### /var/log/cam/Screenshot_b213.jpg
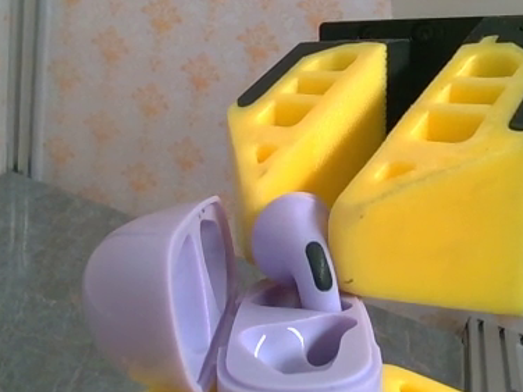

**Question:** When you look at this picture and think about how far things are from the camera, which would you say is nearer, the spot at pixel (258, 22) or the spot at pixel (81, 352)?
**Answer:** Should be the spot at pixel (81, 352).

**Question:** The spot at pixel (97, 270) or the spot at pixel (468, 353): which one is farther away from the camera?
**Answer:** The spot at pixel (468, 353) is farther.

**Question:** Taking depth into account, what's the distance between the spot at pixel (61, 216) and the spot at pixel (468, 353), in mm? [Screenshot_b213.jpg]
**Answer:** They're about 569 millimetres apart.

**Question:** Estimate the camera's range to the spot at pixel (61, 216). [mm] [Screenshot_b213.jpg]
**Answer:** Close to 768 millimetres.

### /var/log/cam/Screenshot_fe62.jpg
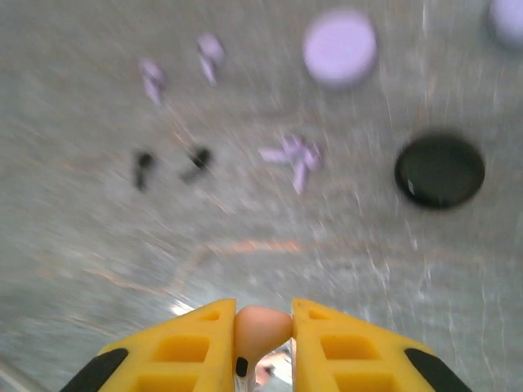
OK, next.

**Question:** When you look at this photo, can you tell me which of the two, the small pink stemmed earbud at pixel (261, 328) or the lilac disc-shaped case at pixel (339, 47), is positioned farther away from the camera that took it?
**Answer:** The lilac disc-shaped case.

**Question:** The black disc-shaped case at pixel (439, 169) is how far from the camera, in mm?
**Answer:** Close to 187 millimetres.

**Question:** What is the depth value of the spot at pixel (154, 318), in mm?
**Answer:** Somewhere near 252 millimetres.

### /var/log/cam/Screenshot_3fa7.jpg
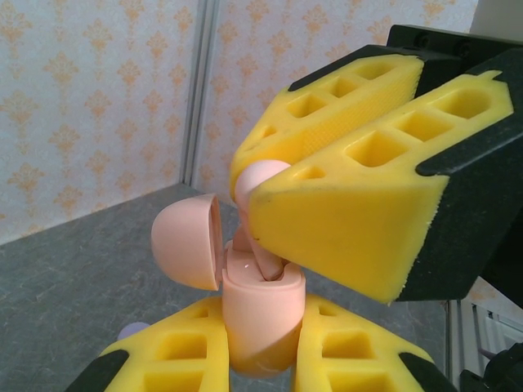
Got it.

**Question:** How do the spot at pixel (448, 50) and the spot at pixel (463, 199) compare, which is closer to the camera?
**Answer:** That would be the spot at pixel (463, 199).

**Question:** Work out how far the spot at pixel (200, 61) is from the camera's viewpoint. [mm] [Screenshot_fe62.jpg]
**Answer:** The camera is 271 millimetres from the spot at pixel (200, 61).

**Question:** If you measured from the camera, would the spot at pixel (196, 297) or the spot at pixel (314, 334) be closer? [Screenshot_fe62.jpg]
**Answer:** That's the spot at pixel (314, 334).

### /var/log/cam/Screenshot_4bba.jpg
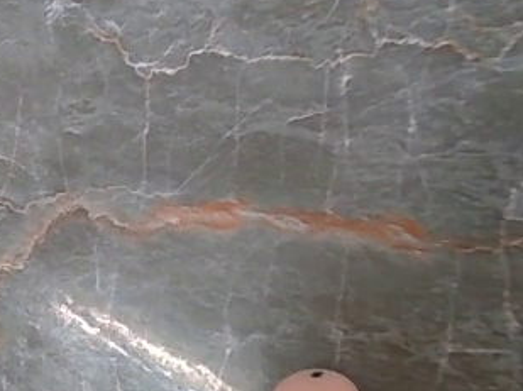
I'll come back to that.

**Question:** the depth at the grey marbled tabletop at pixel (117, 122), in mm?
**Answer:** That's 136 millimetres.

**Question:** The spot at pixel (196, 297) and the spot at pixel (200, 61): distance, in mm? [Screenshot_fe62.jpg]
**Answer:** I'd say 193 millimetres.

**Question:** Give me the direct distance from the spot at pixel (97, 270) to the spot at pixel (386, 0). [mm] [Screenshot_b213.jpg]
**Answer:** 652 millimetres

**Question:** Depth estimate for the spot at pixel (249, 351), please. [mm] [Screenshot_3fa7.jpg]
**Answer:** 69 millimetres or so.

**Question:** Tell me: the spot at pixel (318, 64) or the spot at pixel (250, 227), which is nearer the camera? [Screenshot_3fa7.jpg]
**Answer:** That's the spot at pixel (250, 227).

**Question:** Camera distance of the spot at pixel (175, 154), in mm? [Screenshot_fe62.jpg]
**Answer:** About 266 millimetres from the camera.

